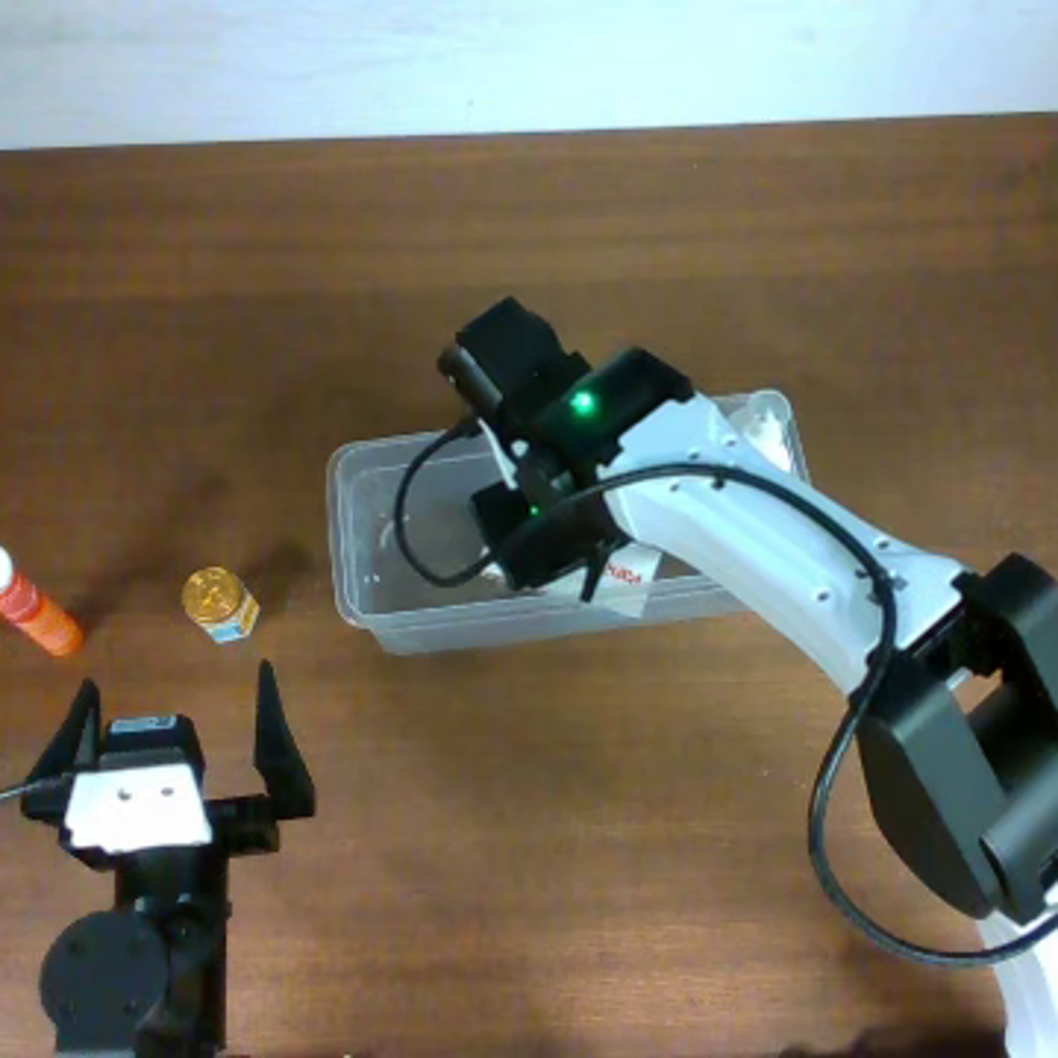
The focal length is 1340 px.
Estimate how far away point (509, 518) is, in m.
0.803
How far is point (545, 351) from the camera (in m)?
0.700
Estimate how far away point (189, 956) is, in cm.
62.9
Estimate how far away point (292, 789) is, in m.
0.722
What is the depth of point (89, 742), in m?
0.755
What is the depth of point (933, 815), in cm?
50.6
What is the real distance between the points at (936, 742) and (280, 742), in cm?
36.9
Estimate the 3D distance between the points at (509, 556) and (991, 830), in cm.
36.4
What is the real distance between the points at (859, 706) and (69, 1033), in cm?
36.9
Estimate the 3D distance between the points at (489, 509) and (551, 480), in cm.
17.1
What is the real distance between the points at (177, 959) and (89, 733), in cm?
19.4
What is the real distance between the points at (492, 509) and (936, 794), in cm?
37.7
